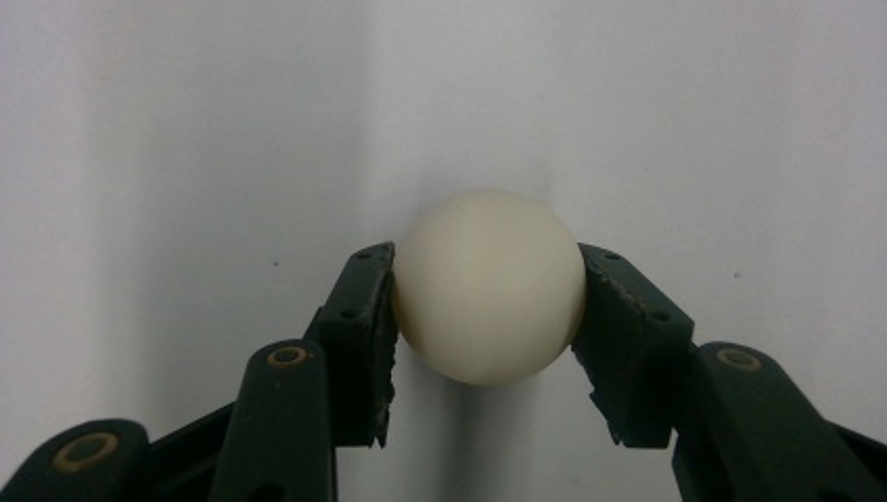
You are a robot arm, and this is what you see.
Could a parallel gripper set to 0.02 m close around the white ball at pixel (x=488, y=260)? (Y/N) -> N
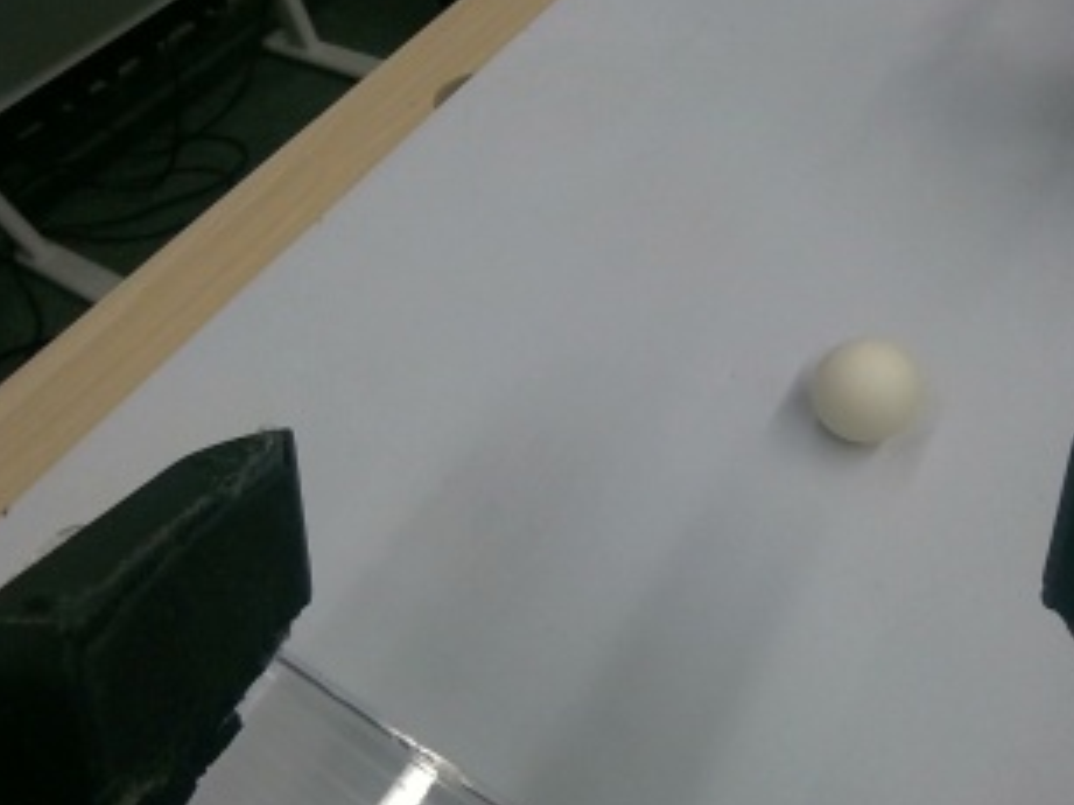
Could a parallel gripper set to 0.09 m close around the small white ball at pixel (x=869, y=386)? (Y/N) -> Y
